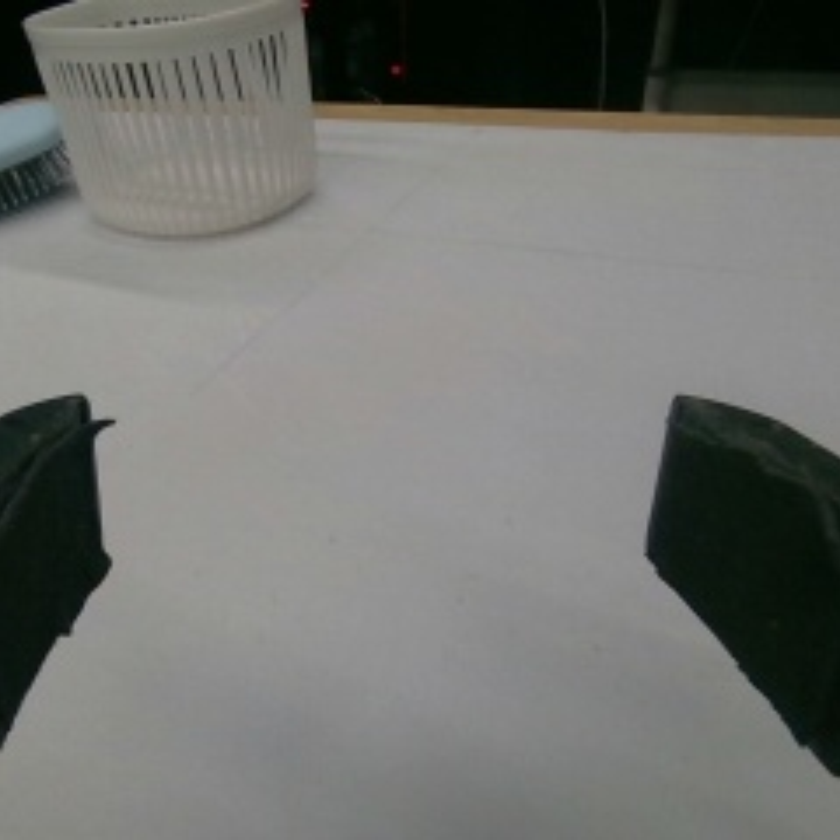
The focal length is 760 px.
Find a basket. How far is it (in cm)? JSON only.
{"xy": [173, 75], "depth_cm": 30.9}
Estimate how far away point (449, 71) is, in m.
1.714
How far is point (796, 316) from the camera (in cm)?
25.3
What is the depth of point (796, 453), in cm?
8.0
